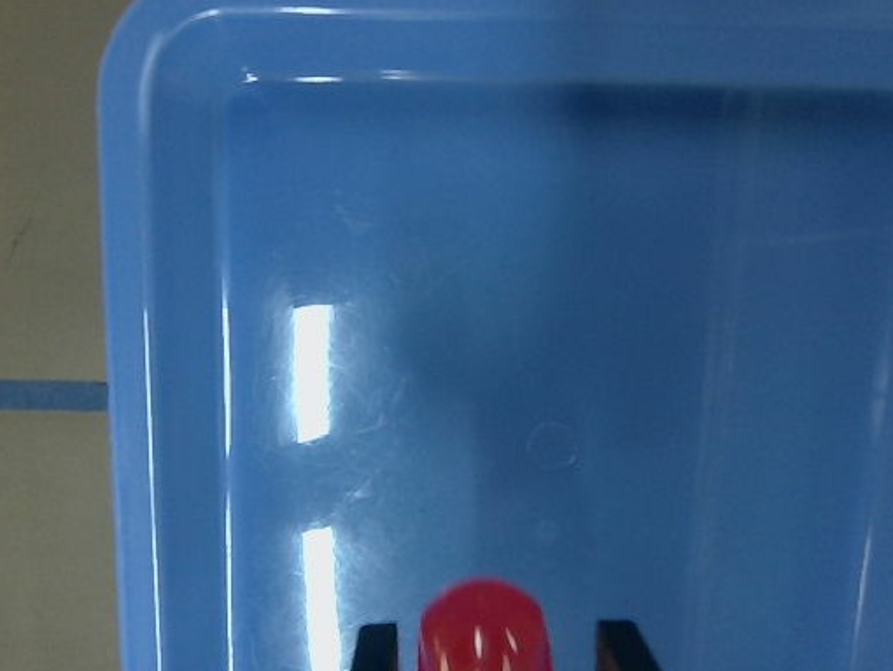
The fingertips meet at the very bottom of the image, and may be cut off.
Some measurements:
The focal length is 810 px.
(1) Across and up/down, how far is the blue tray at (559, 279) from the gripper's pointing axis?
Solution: Move the gripper 2.6 centimetres to the right and 7.7 centimetres up.
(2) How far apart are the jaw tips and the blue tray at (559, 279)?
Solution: Looks like 13.2 centimetres.
